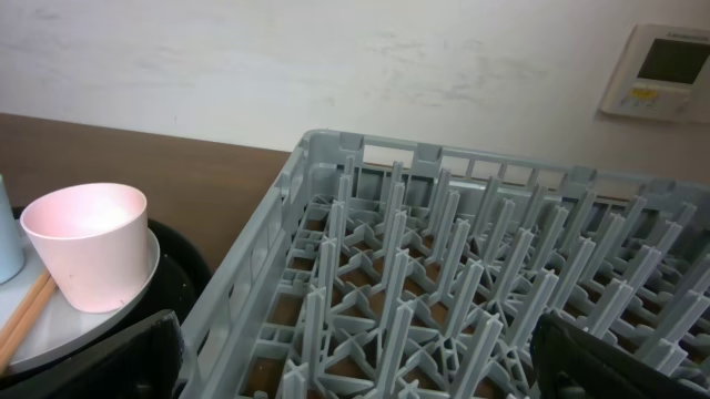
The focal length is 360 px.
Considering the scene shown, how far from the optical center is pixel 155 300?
1.005 feet

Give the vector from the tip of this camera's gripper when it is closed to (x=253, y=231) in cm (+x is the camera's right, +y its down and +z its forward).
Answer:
(-6.7, -1.3, 15.3)

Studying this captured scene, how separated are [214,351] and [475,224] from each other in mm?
322

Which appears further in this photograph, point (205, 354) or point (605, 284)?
point (605, 284)

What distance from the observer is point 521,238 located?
320mm

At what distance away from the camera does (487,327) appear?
0.223 meters

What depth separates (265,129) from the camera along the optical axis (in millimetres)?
613

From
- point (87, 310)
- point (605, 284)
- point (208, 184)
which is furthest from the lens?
point (208, 184)

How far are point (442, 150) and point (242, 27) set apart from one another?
0.355 meters

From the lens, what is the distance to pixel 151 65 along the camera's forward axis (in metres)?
0.578

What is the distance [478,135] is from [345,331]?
1.415ft

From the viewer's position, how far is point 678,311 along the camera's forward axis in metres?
0.318

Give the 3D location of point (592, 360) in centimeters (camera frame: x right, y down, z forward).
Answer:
(4.8, 3.2, 7.1)

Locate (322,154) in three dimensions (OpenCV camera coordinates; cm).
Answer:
(-3.6, -5.5, 44.4)

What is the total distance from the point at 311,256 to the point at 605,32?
51.8cm

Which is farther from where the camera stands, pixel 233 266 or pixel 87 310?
pixel 87 310

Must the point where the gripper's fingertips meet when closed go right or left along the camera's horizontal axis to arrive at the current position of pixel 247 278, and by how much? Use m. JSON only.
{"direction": "left", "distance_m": 0.070}

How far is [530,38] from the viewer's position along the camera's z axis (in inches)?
20.39

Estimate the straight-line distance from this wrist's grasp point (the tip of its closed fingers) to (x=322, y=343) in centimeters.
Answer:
19.9

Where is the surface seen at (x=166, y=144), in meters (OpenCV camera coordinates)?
(-0.310, -0.091, 0.600)

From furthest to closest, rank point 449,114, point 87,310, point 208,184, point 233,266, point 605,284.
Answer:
point 449,114, point 208,184, point 605,284, point 87,310, point 233,266

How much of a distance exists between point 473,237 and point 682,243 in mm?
247

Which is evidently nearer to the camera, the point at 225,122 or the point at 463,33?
the point at 463,33

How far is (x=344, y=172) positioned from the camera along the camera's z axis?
1.467 ft

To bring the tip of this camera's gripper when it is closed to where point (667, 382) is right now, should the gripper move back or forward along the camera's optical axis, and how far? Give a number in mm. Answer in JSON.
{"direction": "back", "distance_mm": 34}

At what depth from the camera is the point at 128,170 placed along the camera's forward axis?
51.2 centimetres

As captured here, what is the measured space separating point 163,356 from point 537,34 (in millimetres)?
598
